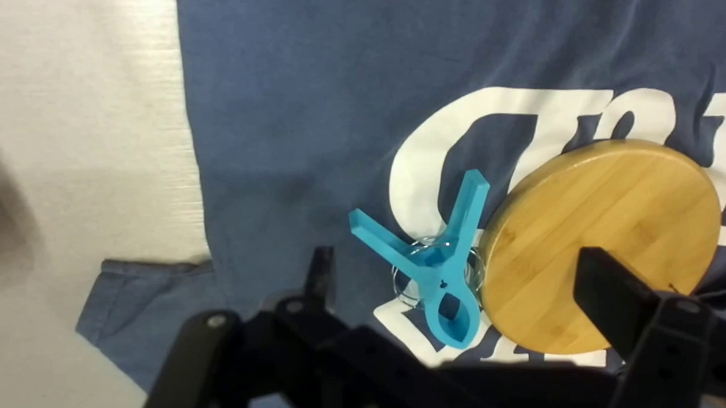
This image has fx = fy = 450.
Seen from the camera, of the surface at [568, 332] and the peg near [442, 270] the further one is the surface at [568, 332].
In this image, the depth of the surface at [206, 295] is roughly 29 cm.
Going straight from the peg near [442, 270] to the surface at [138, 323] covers 20 cm.
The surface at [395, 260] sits 26 cm from the camera.
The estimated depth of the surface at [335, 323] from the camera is 11 cm.
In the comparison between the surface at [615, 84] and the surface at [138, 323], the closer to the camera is the surface at [615, 84].
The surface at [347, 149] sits 25 cm from the camera.
